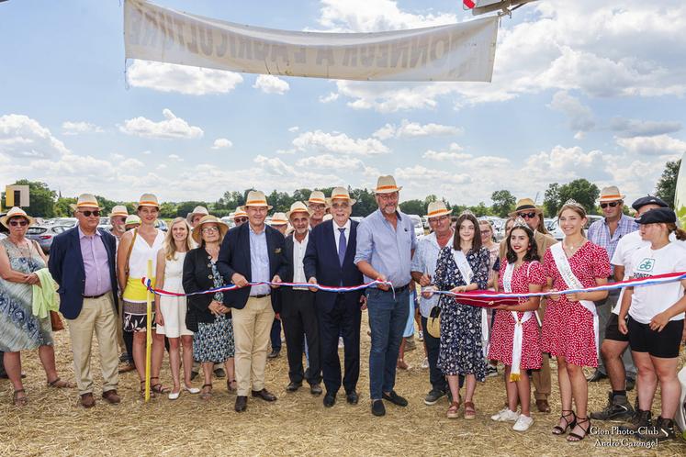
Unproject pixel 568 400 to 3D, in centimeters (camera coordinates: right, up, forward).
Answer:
(208, -159, 460)

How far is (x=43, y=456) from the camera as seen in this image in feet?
14.2

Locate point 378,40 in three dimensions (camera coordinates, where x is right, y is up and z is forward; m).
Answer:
(0.36, 1.89, 5.01)

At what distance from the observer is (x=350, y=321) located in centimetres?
548

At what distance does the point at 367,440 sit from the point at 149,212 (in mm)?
3519

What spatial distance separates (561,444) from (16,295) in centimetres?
592

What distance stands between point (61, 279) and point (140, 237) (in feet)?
3.01

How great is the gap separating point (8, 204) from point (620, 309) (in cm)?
919

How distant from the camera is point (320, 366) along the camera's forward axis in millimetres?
6102

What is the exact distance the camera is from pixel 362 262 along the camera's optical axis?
204 inches

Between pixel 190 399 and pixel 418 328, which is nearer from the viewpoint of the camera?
pixel 190 399

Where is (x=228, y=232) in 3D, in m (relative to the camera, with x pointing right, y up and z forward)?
(-1.26, -0.05, 5.49)

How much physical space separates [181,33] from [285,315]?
10.8ft

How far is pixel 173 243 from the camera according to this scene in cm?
566

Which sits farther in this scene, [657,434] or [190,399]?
[190,399]

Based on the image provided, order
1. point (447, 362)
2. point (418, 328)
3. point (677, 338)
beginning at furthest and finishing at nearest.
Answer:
1. point (418, 328)
2. point (447, 362)
3. point (677, 338)

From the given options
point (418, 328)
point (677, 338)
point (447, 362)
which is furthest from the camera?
point (418, 328)

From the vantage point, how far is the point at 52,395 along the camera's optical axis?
5836 millimetres

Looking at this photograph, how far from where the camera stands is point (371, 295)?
5.26m

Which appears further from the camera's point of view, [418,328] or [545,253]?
[418,328]

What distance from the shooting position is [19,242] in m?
5.79

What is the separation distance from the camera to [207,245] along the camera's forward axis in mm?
5645

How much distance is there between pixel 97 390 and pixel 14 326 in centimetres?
120
